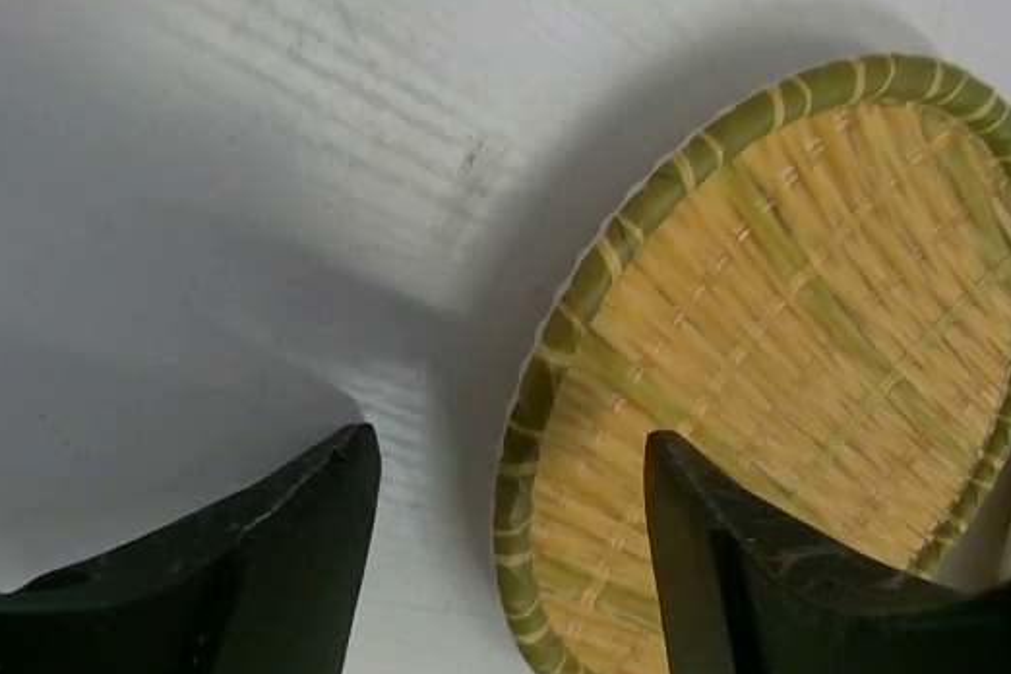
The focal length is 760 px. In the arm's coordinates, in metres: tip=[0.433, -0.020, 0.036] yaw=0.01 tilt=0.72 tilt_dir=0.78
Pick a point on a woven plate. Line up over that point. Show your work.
Woven plate: at (818, 295)
Where the gripper would land: (508, 445)
Offset right in the image ≈ 0.087 m
Offset up in the image ≈ 0.015 m
Image right, in the arm's axes = (cos(yaw), sin(yaw)) = (cos(0.01), sin(0.01)) = (1.000, 0.010)
Image up, in the arm's axes = (-sin(yaw), cos(yaw)) = (-0.010, 1.000)
Move = offset right · image right + offset up · image up = 0.087 · (1.000, 0.010) + 0.015 · (-0.010, 1.000) = (0.087, 0.016) m
New position = tip + move = (0.433, -0.020) + (0.087, 0.016) = (0.520, -0.004) m
Length of the move = √(0.087² + 0.016²) = 0.088 m
Lined up before moving (within 0.02 m)? 0.088 ≥ 0.02, so no
